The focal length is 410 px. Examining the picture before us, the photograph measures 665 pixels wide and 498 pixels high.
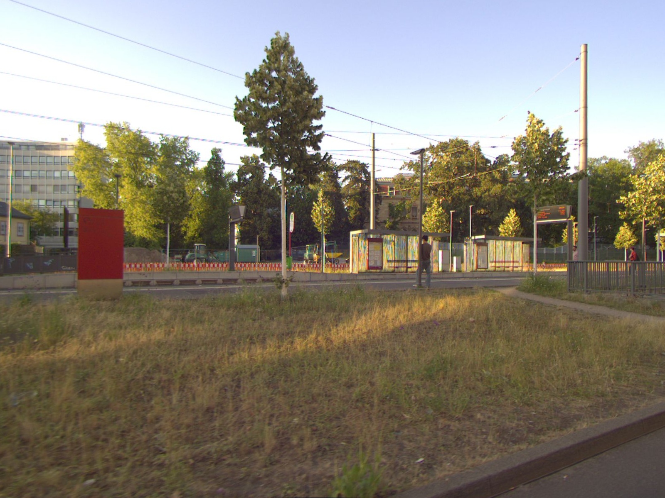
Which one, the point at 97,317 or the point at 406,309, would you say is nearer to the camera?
the point at 97,317

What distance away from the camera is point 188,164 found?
6879cm

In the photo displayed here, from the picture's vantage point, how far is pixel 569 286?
13389 mm

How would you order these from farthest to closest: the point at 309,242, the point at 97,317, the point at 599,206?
the point at 599,206 → the point at 309,242 → the point at 97,317

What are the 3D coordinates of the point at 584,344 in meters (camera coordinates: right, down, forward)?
(3.75, 1.37, 6.20)

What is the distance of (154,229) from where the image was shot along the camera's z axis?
5739 centimetres

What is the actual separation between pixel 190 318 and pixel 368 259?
21.0m

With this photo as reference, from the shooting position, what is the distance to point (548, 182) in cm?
1465

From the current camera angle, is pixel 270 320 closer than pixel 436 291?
Yes

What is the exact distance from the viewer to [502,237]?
35.3m

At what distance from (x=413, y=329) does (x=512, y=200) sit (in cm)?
6805

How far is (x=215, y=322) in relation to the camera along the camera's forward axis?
7164mm

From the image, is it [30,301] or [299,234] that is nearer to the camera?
[30,301]

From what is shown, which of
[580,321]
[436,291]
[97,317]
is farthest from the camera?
[436,291]

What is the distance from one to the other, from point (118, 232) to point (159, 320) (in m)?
3.25

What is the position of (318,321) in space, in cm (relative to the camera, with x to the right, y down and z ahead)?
(-27, 133, 773)

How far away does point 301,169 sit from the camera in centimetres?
990

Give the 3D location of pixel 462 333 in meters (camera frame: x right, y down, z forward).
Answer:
(2.31, 1.45, 7.35)

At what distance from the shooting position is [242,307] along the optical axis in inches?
330

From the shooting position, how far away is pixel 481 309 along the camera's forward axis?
32.1 feet

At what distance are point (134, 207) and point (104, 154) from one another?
16703mm

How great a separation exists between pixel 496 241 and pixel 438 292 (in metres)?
25.0

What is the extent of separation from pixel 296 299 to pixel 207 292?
2.34 meters
